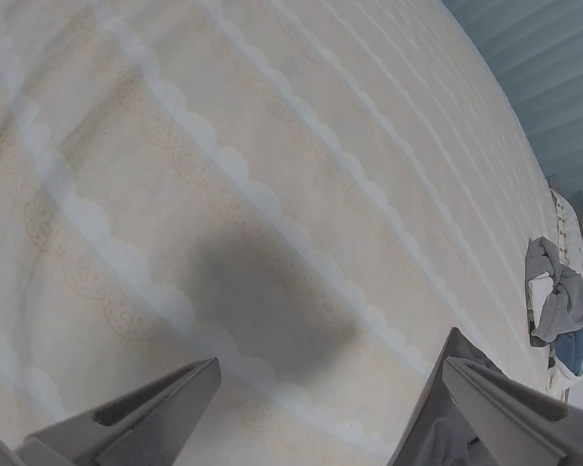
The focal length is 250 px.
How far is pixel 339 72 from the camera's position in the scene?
206 mm

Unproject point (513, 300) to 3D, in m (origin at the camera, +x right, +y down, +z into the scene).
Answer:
(0.366, 0.112, 0.299)

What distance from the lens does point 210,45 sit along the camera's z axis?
152mm

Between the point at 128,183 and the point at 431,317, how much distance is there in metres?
0.248

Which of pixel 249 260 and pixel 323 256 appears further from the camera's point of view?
pixel 323 256

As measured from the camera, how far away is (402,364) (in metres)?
0.169

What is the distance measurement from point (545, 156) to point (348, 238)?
64.83 inches

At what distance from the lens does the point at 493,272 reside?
27.5cm

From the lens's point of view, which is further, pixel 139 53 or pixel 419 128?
pixel 419 128

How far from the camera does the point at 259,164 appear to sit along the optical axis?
0.495 feet

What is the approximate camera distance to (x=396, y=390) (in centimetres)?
16.0

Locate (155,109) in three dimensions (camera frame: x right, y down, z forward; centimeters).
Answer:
(-8.0, -7.1, 12.8)

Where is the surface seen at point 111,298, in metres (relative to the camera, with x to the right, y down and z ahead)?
(-0.085, 0.029, 0.101)

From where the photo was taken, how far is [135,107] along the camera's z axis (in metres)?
0.122

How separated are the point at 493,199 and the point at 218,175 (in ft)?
1.374

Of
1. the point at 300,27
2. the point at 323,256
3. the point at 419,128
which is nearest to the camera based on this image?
the point at 323,256

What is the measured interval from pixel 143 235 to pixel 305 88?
0.158 m

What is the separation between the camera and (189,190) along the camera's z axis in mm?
129

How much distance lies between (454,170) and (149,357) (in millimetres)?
354

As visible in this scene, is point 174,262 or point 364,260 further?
point 364,260

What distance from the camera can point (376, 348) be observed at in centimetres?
16.1

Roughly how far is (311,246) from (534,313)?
0.493 metres

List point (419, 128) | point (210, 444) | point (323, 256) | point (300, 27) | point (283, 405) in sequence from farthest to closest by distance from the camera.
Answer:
point (419, 128), point (300, 27), point (323, 256), point (283, 405), point (210, 444)
